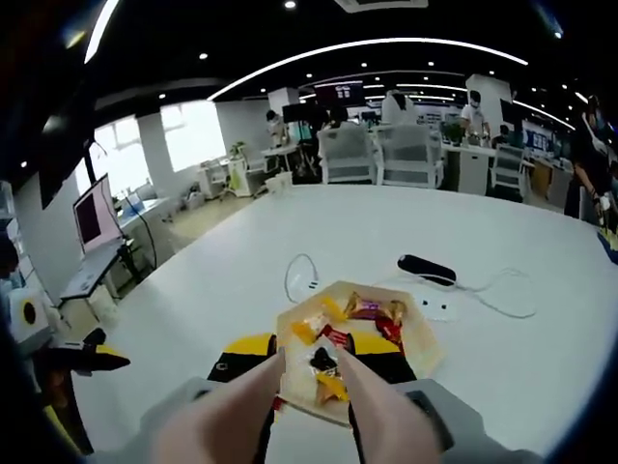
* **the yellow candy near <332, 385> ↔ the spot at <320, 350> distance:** 2.5 inches
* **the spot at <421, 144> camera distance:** 49.4 inches
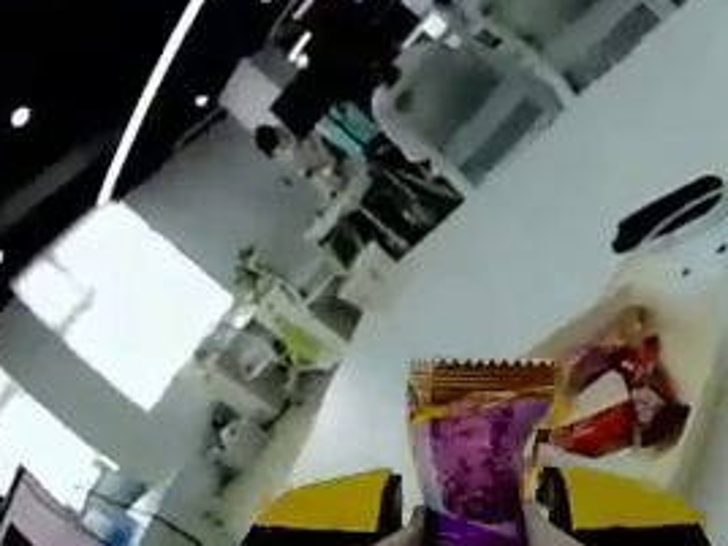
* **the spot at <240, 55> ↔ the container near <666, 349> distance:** 256.1 inches
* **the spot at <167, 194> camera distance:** 237.8 inches
